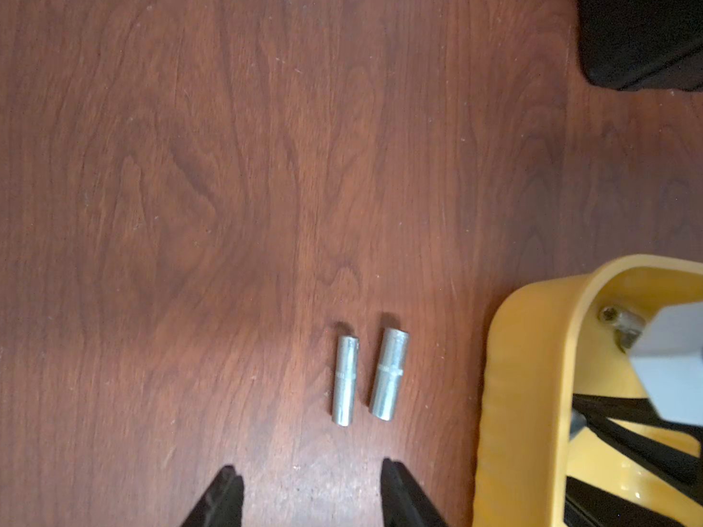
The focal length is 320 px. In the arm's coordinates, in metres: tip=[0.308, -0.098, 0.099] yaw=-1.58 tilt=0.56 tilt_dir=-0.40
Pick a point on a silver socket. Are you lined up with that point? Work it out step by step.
Silver socket: at (390, 369)
Spot straight below the gripper: (281, 389)
Offset right in the picture ≈ 0.061 m
Offset up in the picture ≈ 0.011 m
Picture right, in the arm's axes = (cos(yaw), sin(yaw)) = (cos(-1.58), sin(-1.58)) = (-0.009, -1.000)
Picture up, in the arm's axes = (-sin(yaw), cos(yaw)) = (1.000, -0.009)
Move = offset right × picture right + offset up × picture up = 0.061 × (-0.009, -1.000) + 0.011 × (1.000, -0.009) = (0.010, -0.061) m
Target = tip + move = (0.308, -0.098) + (0.010, -0.061) = (0.318, -0.159) m
Distance to move = √(0.010² + (-0.061)²) = 0.062 m
Lined up (within 0.02 m)? 0.062 ≥ 0.02, so no
